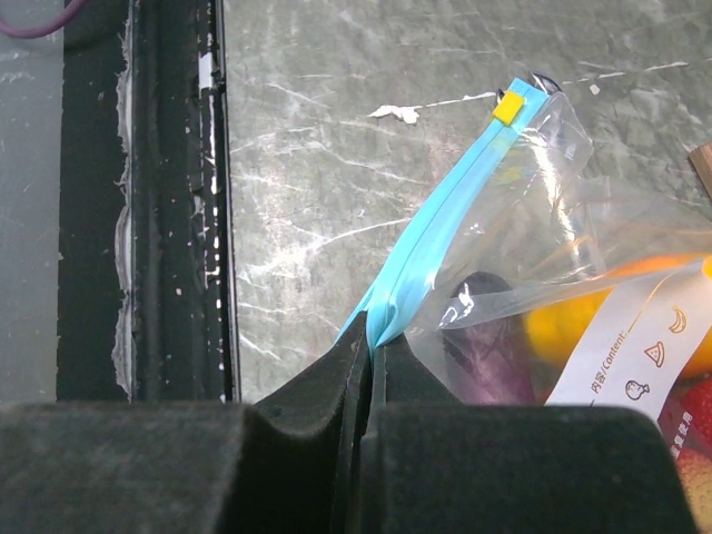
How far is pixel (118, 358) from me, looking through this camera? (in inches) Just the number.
12.8
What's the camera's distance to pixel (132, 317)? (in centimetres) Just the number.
33.1
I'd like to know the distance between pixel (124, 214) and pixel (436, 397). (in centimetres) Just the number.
32.2
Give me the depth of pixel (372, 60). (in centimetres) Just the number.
34.2
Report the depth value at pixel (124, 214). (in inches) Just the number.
13.7
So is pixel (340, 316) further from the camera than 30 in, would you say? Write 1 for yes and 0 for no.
0
